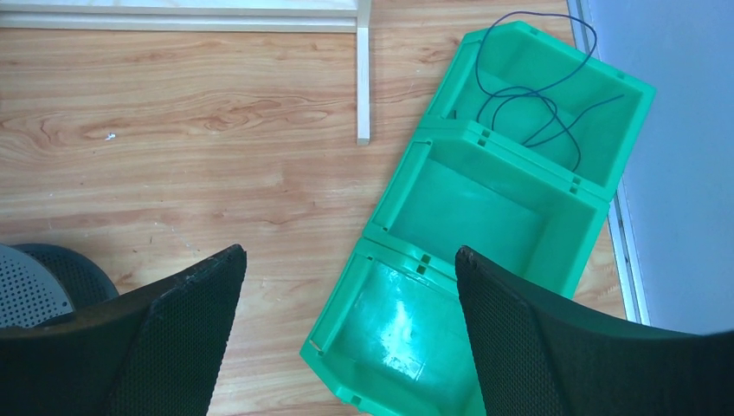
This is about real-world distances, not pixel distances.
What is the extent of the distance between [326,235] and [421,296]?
114 millimetres

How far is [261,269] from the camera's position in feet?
1.226

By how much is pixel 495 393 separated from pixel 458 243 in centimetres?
28.7

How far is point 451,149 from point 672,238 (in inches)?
10.06

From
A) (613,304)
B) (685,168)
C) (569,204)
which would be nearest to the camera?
(569,204)

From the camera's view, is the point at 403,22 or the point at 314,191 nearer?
the point at 314,191

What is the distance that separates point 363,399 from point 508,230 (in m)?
0.222

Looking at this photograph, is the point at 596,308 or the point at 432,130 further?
the point at 596,308

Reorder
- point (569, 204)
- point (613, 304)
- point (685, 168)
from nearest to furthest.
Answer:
1. point (569, 204)
2. point (685, 168)
3. point (613, 304)

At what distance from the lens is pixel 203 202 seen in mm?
382

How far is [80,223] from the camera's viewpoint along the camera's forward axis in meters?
0.372

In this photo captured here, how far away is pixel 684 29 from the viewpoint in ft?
1.167

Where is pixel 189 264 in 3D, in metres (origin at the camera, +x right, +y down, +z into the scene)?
(-0.175, 0.059, 0.371)

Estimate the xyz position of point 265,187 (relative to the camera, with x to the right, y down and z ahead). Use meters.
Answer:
(-0.102, -0.019, 0.387)

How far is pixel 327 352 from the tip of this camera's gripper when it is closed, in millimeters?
223

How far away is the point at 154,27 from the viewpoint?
40.0 centimetres

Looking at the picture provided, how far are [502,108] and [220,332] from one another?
0.379 metres

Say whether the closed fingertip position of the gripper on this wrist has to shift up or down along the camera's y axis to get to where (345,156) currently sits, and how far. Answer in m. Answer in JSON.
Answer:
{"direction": "up", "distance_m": 0.072}

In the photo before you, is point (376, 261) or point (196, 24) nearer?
point (376, 261)

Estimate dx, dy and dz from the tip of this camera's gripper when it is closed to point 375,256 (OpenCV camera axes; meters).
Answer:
(0.016, 0.025, 0.178)

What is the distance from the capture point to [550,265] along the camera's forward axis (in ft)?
1.125

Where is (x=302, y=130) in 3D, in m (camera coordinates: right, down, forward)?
(-0.065, -0.081, 0.399)

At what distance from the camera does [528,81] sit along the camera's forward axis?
39.3cm

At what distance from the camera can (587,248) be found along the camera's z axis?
0.311m

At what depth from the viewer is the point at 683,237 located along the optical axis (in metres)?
0.372

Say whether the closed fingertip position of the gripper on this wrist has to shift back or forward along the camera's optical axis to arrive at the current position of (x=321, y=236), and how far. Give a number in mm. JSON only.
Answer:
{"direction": "forward", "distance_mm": 233}

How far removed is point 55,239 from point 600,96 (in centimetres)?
55.7
